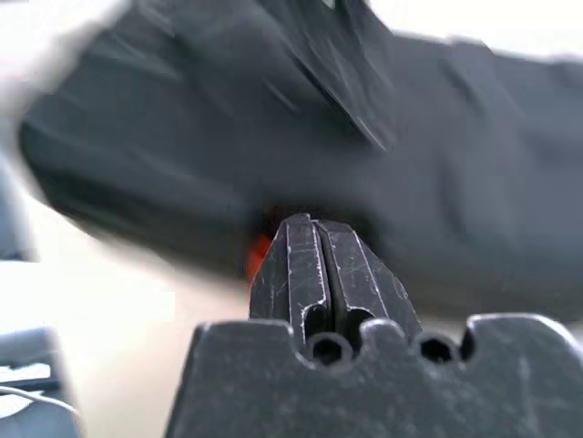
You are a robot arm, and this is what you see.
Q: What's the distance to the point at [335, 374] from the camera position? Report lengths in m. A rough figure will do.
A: 0.04 m.
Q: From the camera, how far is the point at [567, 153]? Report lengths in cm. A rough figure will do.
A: 15 cm.
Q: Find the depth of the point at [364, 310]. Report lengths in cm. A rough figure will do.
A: 6 cm.
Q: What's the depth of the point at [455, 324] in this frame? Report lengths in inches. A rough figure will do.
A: 5 in.
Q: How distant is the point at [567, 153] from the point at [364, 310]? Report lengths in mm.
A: 136 mm.
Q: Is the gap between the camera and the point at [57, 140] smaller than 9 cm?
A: No.
